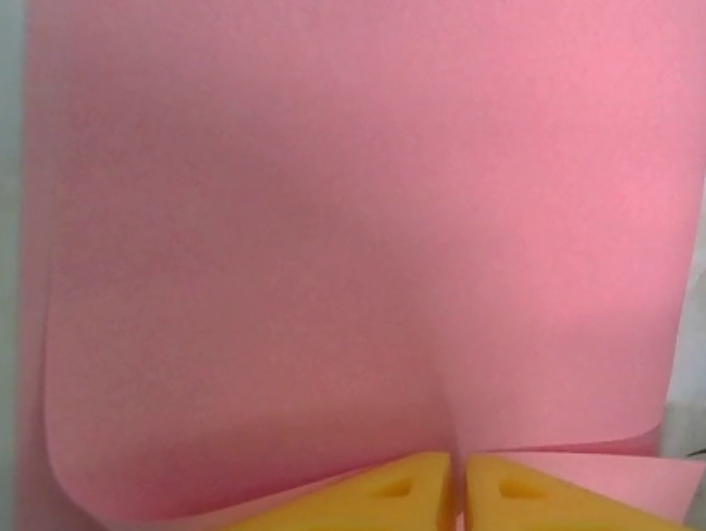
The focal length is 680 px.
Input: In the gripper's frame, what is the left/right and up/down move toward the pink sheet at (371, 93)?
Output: 1.0 cm left and 5.3 cm up
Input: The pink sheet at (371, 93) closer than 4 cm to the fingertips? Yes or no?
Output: no
